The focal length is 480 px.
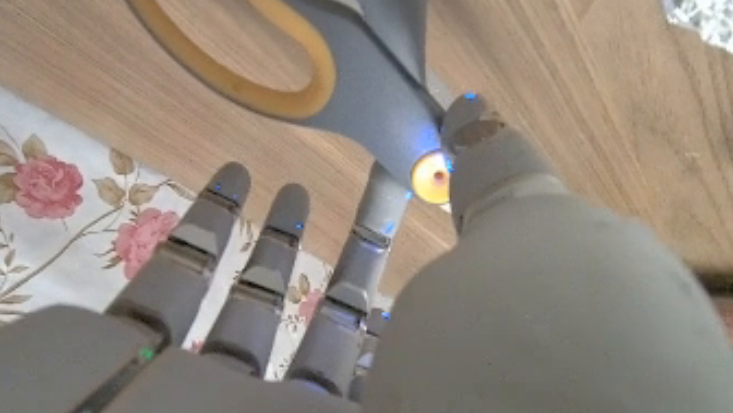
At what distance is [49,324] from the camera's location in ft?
0.226

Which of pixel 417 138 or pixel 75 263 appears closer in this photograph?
pixel 417 138

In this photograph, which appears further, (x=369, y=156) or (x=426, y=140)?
(x=369, y=156)

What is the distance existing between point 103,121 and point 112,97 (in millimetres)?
41

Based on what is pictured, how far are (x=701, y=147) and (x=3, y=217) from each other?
45.1 cm

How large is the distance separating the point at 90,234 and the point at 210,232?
31.2cm

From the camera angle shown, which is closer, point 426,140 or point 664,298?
point 664,298

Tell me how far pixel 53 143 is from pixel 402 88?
1.160ft

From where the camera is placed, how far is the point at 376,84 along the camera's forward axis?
13.3 cm

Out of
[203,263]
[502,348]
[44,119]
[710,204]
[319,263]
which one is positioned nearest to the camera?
[502,348]

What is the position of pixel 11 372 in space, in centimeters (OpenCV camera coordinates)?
(-4.6, 2.0, 6.0)

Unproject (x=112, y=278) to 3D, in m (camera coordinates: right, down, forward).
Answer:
(-0.212, 0.056, 0.394)

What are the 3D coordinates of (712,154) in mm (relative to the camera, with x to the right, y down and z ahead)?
(188, -25, 277)

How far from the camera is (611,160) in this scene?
0.298 metres

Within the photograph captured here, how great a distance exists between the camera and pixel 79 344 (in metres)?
0.068

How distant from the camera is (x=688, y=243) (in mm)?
372

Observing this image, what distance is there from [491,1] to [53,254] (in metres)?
0.348

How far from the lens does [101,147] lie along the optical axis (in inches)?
15.84

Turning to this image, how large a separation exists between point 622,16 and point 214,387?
0.212m

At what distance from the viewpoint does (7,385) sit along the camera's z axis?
0.190ft

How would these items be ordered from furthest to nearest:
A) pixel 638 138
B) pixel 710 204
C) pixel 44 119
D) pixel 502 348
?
pixel 44 119, pixel 710 204, pixel 638 138, pixel 502 348

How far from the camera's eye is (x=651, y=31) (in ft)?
0.703

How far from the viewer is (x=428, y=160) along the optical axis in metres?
0.145
